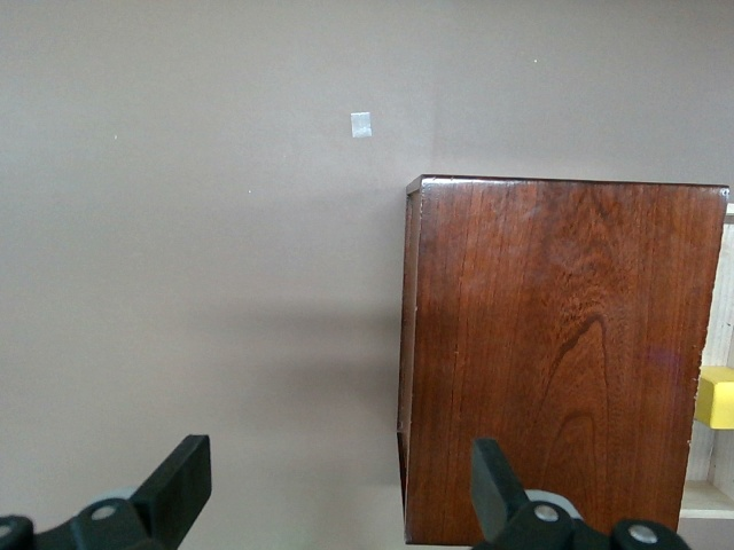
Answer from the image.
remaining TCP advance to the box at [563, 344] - 0.222 m.
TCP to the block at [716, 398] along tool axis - 0.266 m.
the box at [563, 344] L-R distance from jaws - 0.178 m to the right.
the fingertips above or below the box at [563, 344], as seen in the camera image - Below.
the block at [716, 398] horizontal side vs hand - Right.
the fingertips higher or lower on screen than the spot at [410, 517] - Higher.
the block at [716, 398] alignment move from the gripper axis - 0.351 m to the right, then 0.078 m down.
